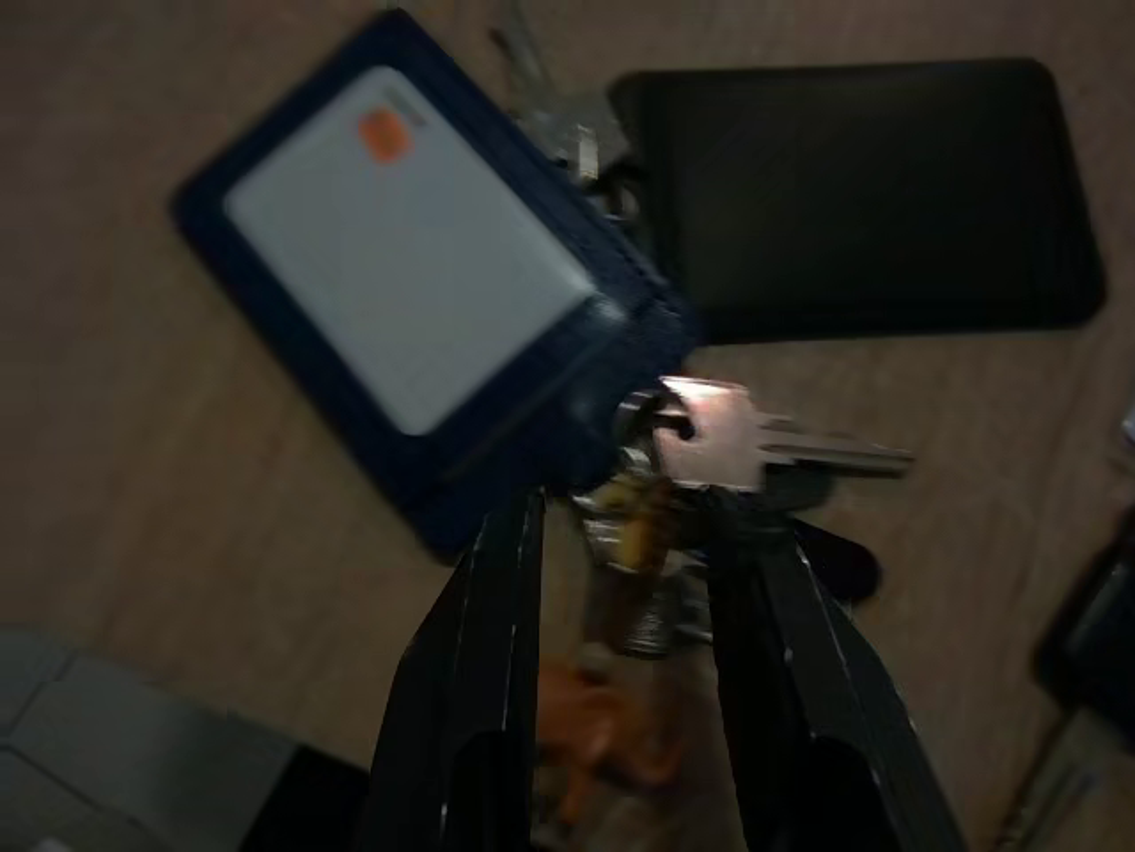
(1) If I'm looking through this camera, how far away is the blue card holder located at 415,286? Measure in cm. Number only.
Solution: 15.1
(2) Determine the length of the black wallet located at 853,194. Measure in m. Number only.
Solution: 0.102
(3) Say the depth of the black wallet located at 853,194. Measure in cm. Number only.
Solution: 16.2
